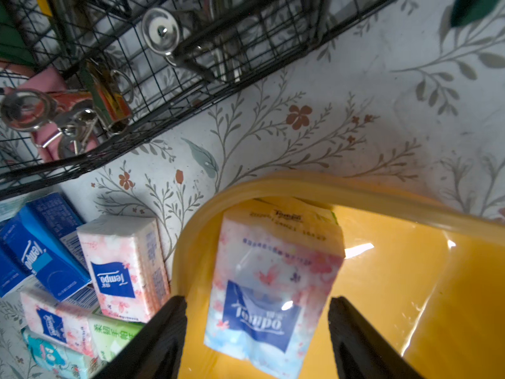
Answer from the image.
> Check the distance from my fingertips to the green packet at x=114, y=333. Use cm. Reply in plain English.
Straight-line range from the fingertips to the green packet at x=114, y=333: 16.5 centimetres.
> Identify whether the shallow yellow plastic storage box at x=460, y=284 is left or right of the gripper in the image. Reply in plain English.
To bring the tool in line with the shallow yellow plastic storage box at x=460, y=284, nudge it right.
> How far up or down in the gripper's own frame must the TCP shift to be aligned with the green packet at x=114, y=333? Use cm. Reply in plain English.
For the arm to point straight at the green packet at x=114, y=333, its up/down shift in gripper coordinates is 9.8 centimetres down.
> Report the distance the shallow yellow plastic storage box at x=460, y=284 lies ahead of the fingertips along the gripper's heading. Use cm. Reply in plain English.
Along the gripper's pointing direction, the shallow yellow plastic storage box at x=460, y=284 lies ahead of the fingertips by 2.9 centimetres.
